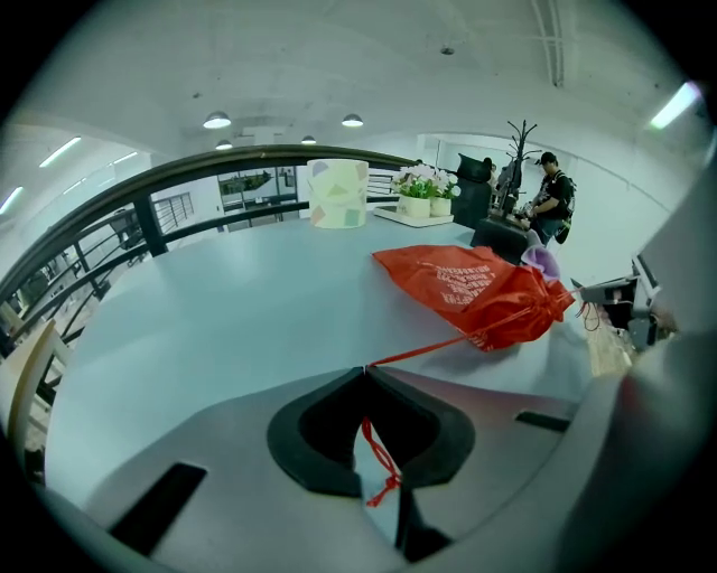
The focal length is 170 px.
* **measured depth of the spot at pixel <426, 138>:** 347 centimetres
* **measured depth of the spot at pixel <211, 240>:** 38 centimetres
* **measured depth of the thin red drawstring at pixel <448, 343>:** 16 centimetres
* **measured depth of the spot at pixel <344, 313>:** 19 centimetres
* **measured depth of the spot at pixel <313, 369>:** 13 centimetres
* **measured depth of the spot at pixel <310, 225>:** 48 centimetres
